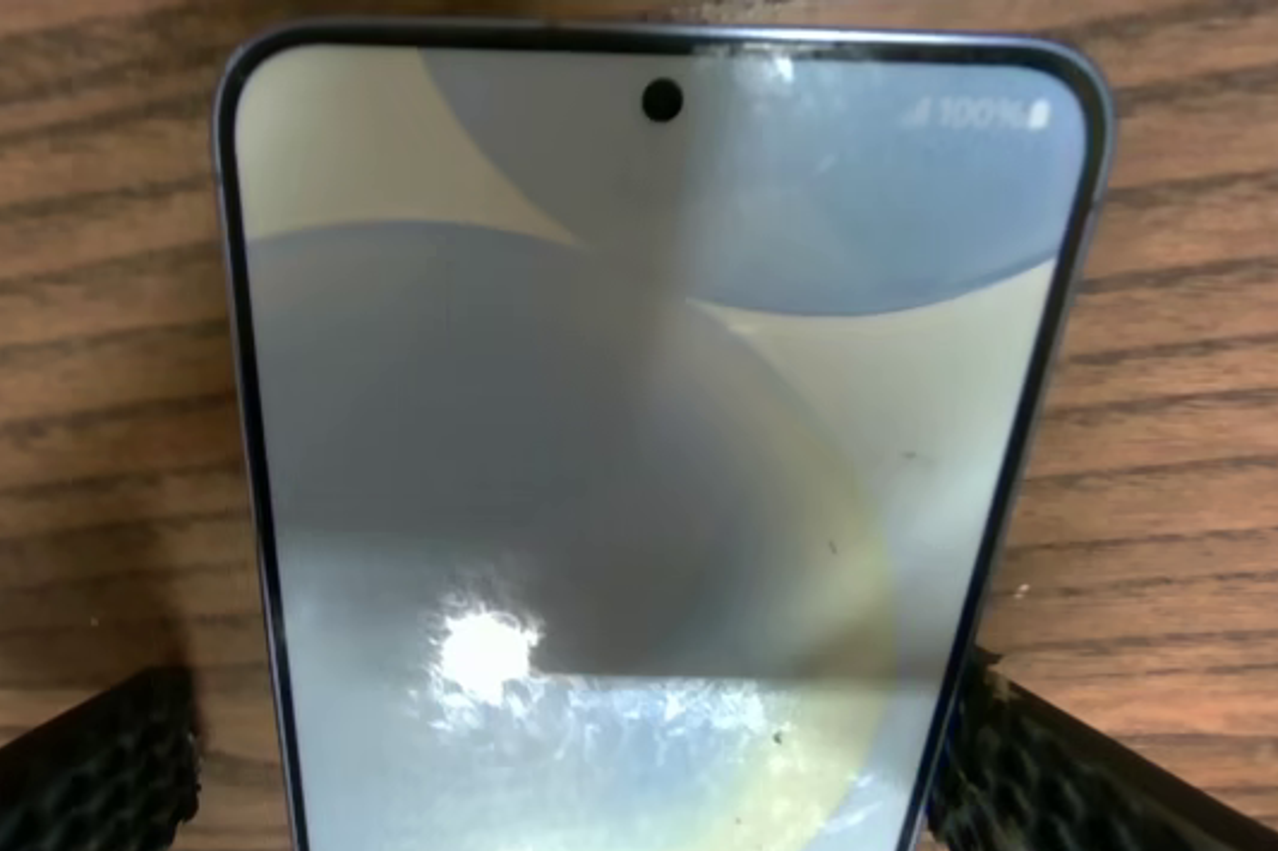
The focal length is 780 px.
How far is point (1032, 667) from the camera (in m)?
0.095
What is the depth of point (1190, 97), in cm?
7.1
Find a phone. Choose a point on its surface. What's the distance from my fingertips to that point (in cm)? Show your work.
Where the fingertips would meet: at (526, 708), depth: about 9.5 cm
Phone: at (653, 264), depth: about 7.1 cm
Ahead = object depth - fingertip depth = 7.1 - 9.5 = -2.4 cm
Right of the fingertips: about 1.2 cm
Down from the fingertips: about -4.9 cm
Straight-line distance = sqrt(ahead^2 + right^2 + down^2) = sqrt((-2.4)^2 + 1.2^2 + (-4.9)^2) = 5.6 cm
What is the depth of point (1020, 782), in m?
0.079
